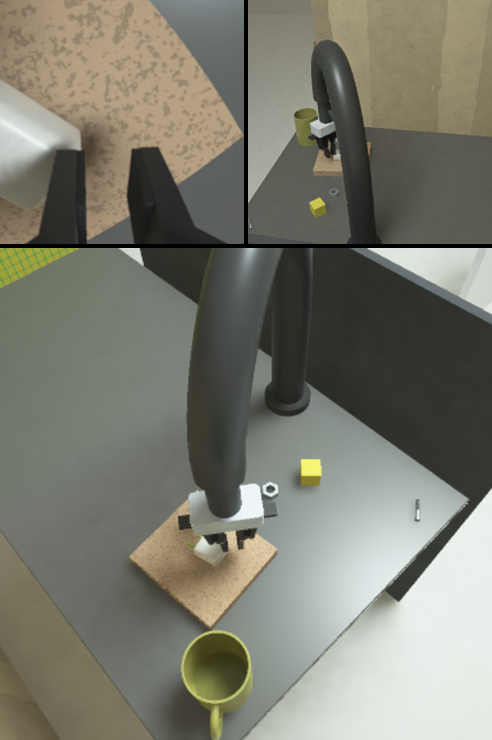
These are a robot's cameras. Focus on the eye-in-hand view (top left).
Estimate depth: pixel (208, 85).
Maybe 10.8 centimetres.

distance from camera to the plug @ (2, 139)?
Its depth is about 7.8 centimetres.

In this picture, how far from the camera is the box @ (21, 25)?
The box @ (21, 25) sits about 8.4 centimetres away.

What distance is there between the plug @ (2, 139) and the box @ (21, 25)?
Close to 3.9 centimetres.

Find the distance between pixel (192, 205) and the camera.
It's roughly 17.8 centimetres from the lens.

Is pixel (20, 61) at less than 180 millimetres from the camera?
Yes

